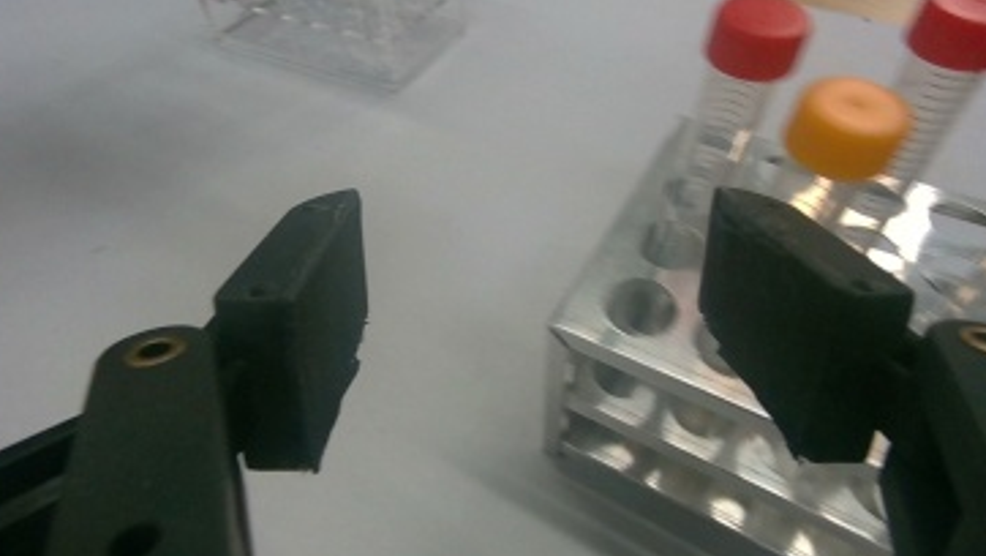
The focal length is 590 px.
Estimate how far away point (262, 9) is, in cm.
36.8
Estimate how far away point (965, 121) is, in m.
0.32
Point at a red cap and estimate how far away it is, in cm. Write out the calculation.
Pixel: (758, 31)
Opposite edges: (715, 26), (800, 47)
Size in the image = √((800 − 715)² + (47 − 26)²) = 88 px
Actual size ≈ 1.8 cm
Distance from the camera = focal length × actual size / size in the image = 590 × 1.8 / 88 = 12.1 cm
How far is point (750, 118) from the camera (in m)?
0.14
